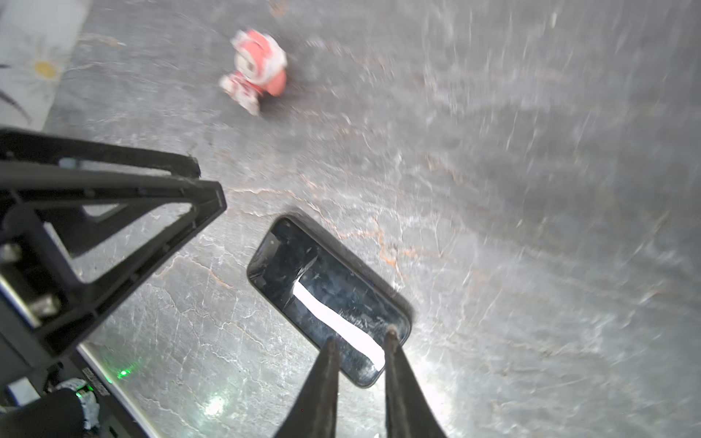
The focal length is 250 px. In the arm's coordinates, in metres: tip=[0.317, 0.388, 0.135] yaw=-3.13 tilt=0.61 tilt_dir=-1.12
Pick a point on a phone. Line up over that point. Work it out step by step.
Phone: at (332, 303)
Spot straight below the gripper: (356, 351)
Error right in the image ≈ -0.058 m
Error up in the image ≈ -0.017 m (measured in the arm's xy plane; from this camera angle, the point appears above the landing spot)
Image right, in the arm's axes = (cos(yaw), sin(yaw)) = (cos(-3.13), sin(-3.13)) = (-1.000, -0.012)
Image up, in the arm's axes = (-sin(yaw), cos(yaw)) = (0.012, -1.000)
Move = error right × image right + error up × image up = -0.058 × (-1.000, -0.012) + (-0.017) × (0.012, -1.000) = (0.058, 0.018) m
Target = tip + move = (0.317, 0.388) + (0.058, 0.018) = (0.375, 0.406) m
Distance to move = √(0.058² + 0.018²) = 0.061 m
Lined up already (within 0.02 m)? 0.061 ≥ 0.02, so no
